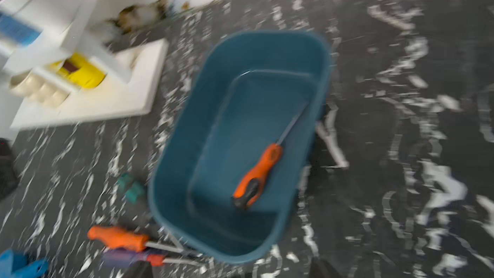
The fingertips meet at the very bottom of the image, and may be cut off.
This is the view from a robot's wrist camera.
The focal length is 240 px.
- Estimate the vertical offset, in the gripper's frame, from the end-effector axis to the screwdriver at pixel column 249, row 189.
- Down 3.5 inches
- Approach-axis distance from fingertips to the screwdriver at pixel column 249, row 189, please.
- Approx. 6.4 inches
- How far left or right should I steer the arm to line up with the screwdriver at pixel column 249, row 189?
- Right 0.8 inches
